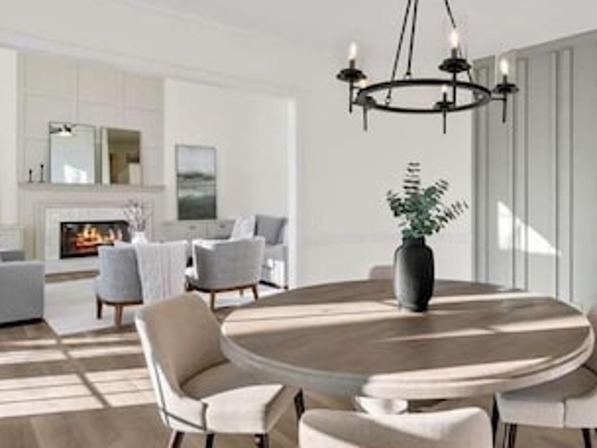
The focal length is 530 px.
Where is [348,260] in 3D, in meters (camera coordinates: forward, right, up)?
(4.63, 0.47, -0.31)

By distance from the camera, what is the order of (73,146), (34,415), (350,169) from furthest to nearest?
1. (73,146)
2. (350,169)
3. (34,415)

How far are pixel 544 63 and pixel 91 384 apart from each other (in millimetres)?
4040

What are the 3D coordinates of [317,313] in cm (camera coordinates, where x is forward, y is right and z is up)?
(218, 10, -35)

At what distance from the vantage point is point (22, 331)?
18.1 feet

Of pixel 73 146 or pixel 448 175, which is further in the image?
pixel 73 146

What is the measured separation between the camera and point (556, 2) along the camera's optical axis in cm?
306

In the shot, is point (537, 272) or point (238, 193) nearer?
point (537, 272)

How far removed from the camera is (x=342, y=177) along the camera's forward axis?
457 cm

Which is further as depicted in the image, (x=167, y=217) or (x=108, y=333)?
(x=167, y=217)

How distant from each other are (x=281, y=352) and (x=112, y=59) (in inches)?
100

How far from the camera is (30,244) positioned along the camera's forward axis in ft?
29.1

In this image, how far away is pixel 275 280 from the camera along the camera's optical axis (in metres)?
7.22

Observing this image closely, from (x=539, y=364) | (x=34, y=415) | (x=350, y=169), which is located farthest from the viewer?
(x=350, y=169)

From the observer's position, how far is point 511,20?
3456 millimetres

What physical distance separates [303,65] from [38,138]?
6030mm

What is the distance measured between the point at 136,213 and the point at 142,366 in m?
4.80

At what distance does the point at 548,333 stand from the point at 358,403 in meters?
1.53

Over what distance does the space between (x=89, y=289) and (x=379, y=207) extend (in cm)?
452

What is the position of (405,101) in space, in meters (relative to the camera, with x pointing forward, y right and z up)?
(5.05, 1.08, 1.22)

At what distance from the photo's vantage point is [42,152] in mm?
8967

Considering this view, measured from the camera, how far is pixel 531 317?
197 centimetres

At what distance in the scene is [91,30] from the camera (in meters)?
3.43
